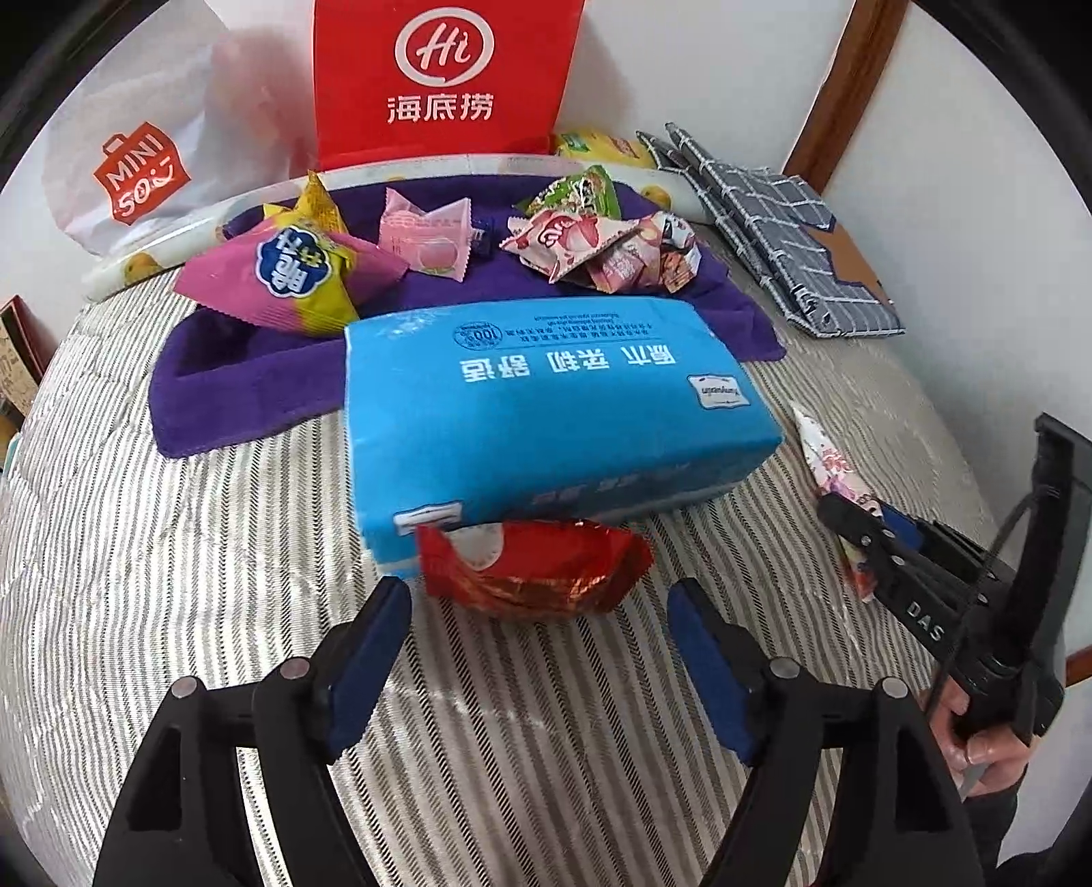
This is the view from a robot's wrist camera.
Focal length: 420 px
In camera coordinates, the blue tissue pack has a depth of 5 in.
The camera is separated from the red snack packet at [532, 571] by 4 in.
